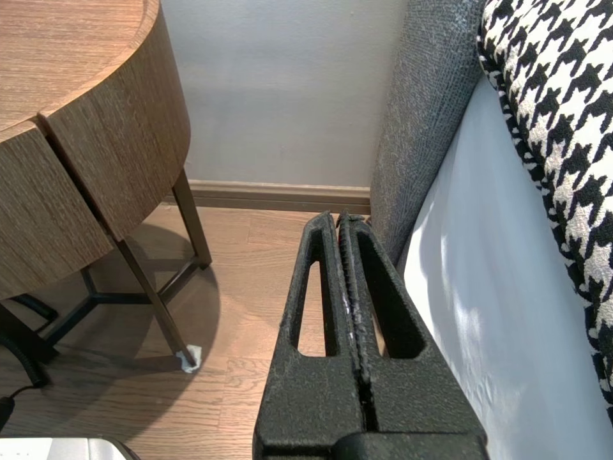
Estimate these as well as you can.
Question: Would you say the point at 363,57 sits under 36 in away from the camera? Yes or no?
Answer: Yes.

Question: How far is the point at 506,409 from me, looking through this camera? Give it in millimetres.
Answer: Approximately 264 mm.

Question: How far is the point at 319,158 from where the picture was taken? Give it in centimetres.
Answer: Approximately 83.3 cm.

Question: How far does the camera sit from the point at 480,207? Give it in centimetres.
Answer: Approximately 31.2 cm.

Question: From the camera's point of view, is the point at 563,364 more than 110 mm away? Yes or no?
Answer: Yes.

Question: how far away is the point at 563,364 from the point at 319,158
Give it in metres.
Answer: Approximately 0.664 m.

